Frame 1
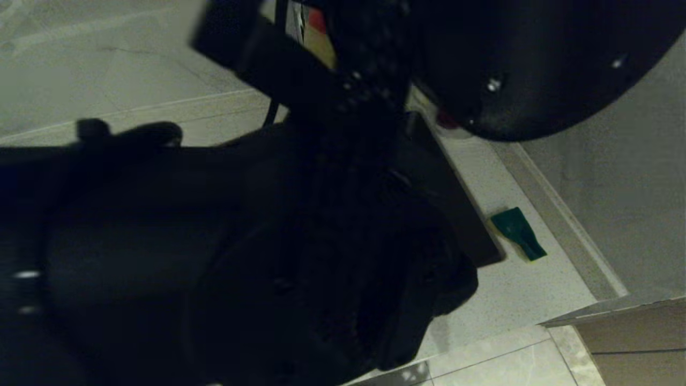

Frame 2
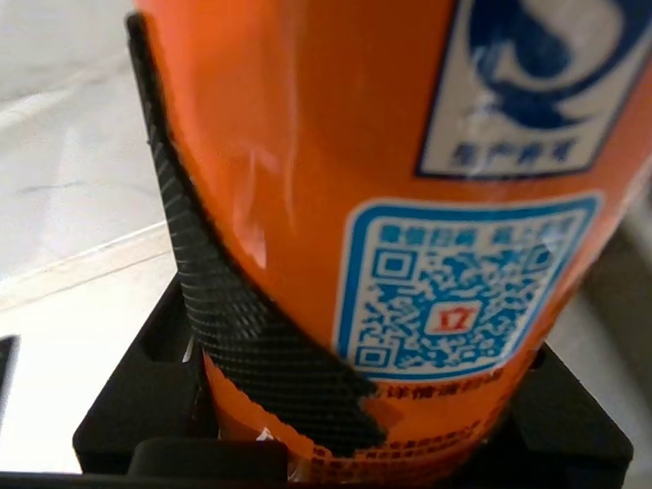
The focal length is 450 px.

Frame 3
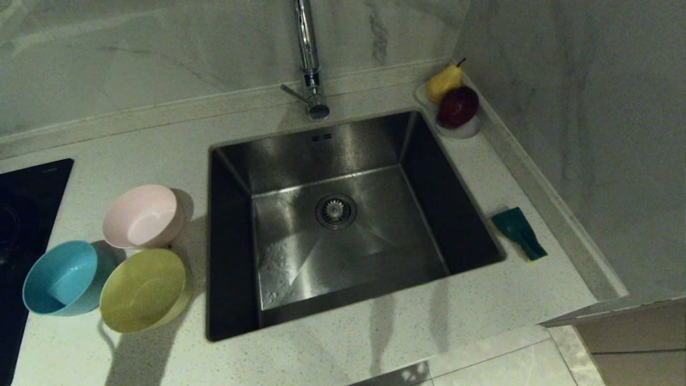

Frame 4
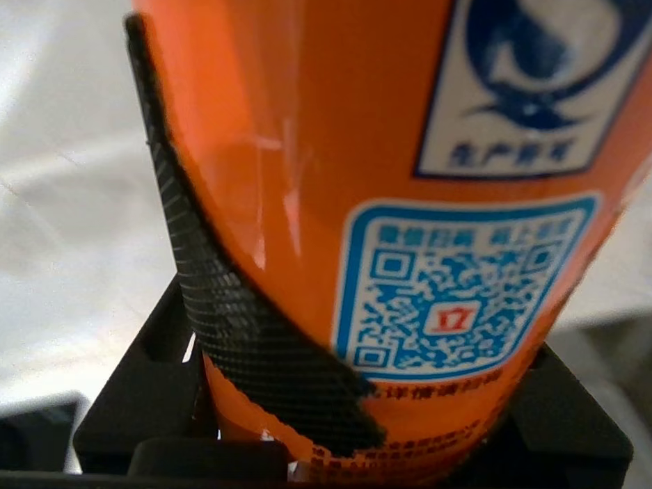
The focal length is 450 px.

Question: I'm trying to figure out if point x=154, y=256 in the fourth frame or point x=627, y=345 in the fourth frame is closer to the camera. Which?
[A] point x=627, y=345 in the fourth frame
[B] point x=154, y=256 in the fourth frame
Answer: [B]

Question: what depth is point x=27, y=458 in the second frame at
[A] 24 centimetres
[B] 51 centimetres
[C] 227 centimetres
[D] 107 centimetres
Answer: [B]

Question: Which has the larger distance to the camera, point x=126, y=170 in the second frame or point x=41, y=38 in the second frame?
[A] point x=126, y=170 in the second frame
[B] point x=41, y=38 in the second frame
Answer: [A]

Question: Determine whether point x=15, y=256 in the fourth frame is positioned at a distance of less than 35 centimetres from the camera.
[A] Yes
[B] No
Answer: [B]

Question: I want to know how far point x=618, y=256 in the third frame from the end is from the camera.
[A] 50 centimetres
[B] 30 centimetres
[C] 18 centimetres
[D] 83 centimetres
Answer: [A]

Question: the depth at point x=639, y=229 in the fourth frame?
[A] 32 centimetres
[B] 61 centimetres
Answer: [B]

